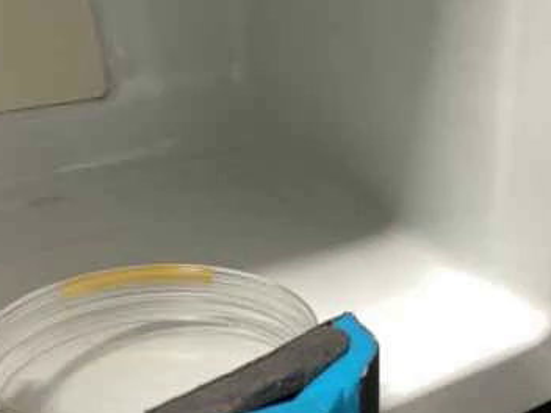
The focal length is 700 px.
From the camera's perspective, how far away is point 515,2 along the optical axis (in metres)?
0.242

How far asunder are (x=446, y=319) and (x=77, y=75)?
0.260 metres

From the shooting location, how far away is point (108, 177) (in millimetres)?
453

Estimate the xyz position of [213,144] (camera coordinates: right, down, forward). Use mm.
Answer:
(-40, -40, 477)

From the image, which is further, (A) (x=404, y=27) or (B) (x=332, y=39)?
(B) (x=332, y=39)

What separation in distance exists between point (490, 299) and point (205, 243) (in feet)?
0.532

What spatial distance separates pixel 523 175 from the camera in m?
0.259

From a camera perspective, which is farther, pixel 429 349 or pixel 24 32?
pixel 24 32

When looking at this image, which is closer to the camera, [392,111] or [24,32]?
[392,111]

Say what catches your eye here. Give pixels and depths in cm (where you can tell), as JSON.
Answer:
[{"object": "open white incubator", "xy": [448, 321], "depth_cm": 28.5}, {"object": "clear round petri dish", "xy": [136, 321]}]

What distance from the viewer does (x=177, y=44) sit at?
0.445 meters

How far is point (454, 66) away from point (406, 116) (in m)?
0.049

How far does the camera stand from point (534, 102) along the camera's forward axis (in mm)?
243

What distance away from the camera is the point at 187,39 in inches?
17.56

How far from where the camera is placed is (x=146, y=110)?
17.82 inches

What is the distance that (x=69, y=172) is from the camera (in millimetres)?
446

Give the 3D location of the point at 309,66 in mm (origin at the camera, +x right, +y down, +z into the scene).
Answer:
(20, -79, 408)

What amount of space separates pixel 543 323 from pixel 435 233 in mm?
78
